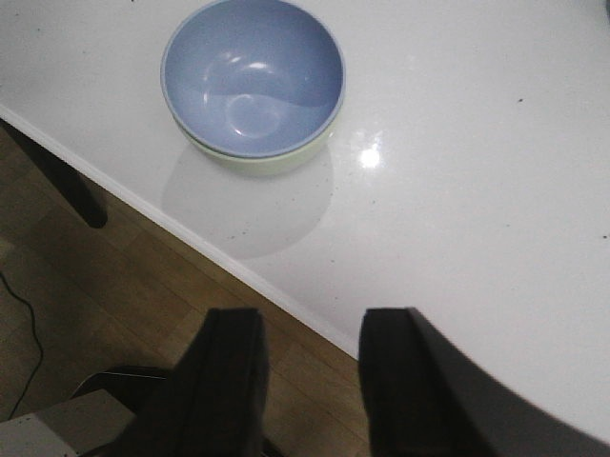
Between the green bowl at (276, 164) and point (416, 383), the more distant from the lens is the green bowl at (276, 164).
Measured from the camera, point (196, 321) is 43.5 in away.
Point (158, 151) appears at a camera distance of 16.0 in.
